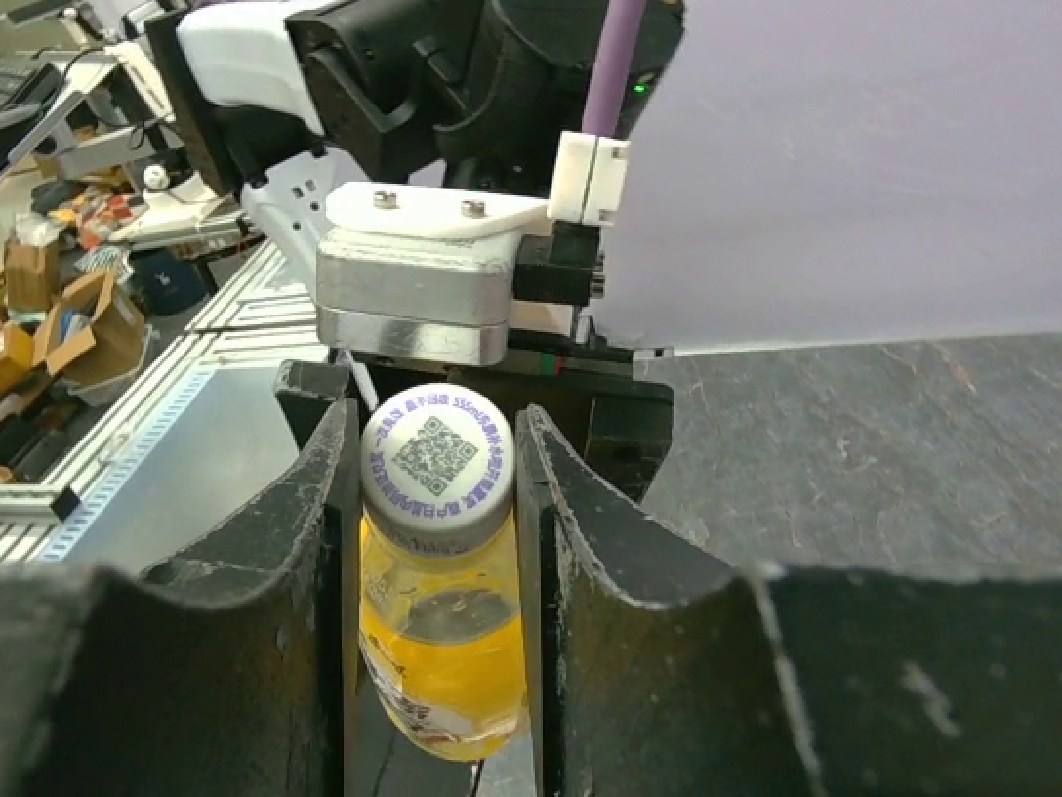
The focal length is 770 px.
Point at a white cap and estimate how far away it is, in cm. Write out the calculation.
Pixel: (438, 444)
Endpoints: (438, 383), (438, 553)
Size in the image = 553 - 383 = 170 px
Actual size ~ 3.1 cm
Distance = focal length * actual size / size in the image = 770 * 3.1 / 170 = 14.0 cm
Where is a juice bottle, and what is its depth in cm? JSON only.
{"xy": [442, 616], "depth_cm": 16.2}
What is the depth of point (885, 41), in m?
0.604
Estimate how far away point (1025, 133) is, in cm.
61.2
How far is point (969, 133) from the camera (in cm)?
62.4
